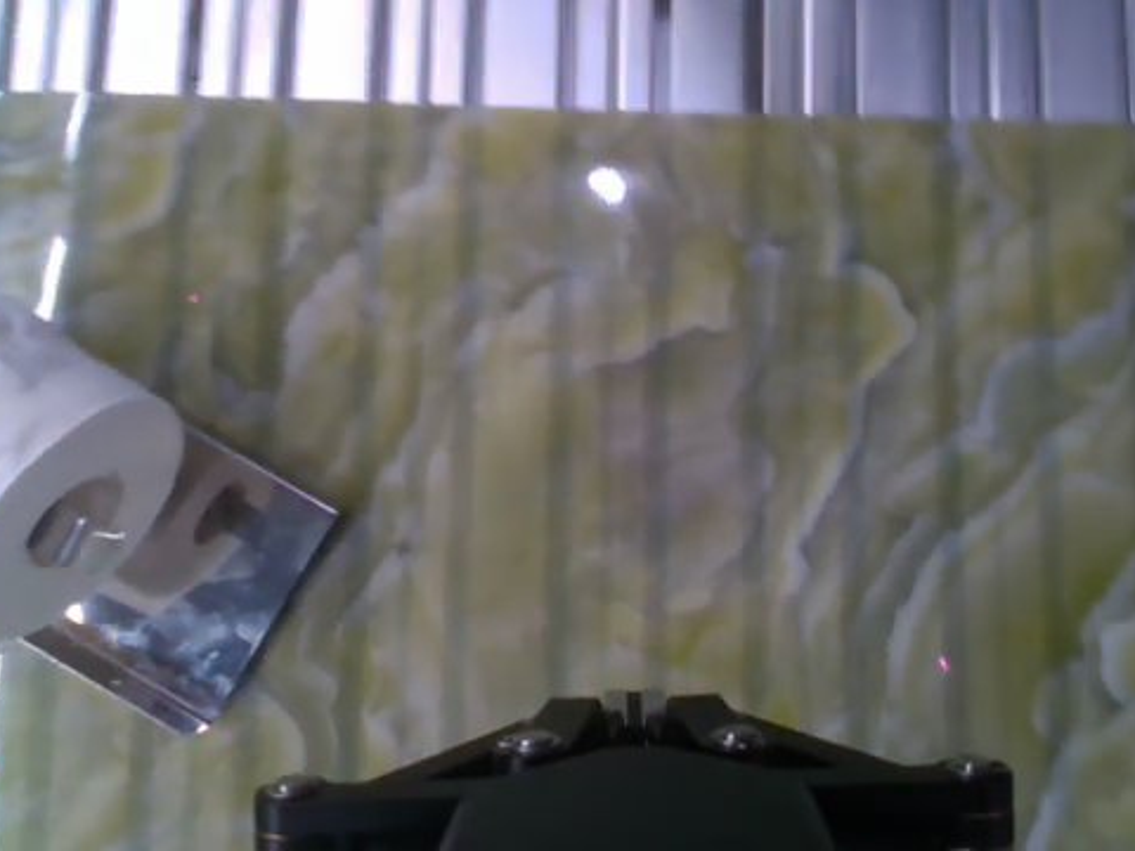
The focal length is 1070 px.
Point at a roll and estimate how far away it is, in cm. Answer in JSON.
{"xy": [36, 440], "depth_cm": 31.9}
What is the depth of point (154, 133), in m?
0.445
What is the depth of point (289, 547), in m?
0.418
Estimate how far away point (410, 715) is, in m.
0.417
